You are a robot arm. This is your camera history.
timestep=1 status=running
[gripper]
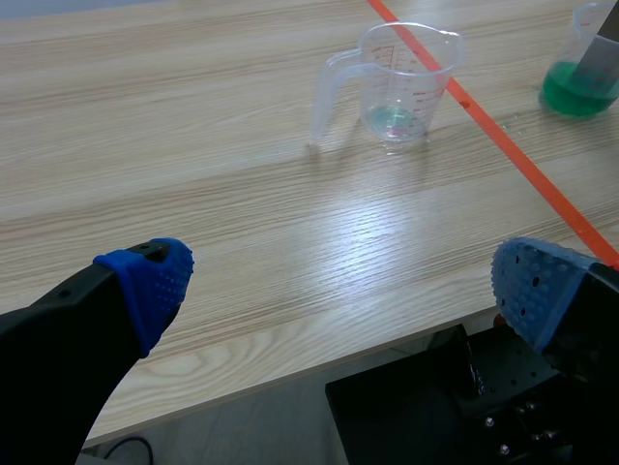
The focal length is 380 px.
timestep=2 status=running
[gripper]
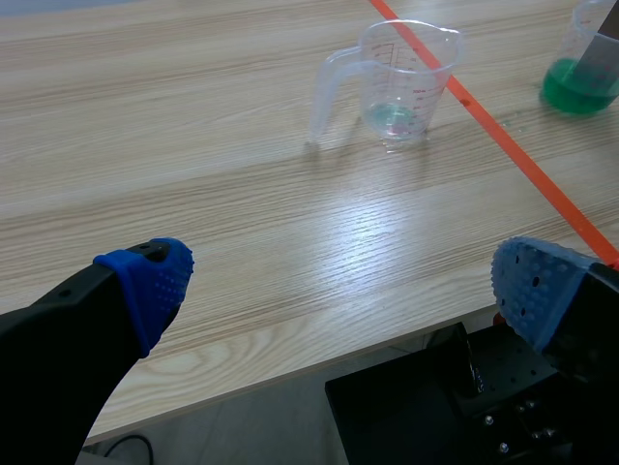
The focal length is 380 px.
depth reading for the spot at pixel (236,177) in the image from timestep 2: 36 cm
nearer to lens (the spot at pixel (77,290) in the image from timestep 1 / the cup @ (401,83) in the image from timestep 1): the spot at pixel (77,290) in the image from timestep 1
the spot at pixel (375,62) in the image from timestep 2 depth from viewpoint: 32 cm
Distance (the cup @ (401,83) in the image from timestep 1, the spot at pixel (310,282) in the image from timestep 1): 19 cm
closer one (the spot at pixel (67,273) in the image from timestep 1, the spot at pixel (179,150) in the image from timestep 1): the spot at pixel (67,273) in the image from timestep 1
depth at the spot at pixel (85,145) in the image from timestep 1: 39 cm
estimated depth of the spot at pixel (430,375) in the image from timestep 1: 48 cm
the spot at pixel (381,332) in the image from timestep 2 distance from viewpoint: 28 cm
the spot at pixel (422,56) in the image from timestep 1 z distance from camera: 38 cm
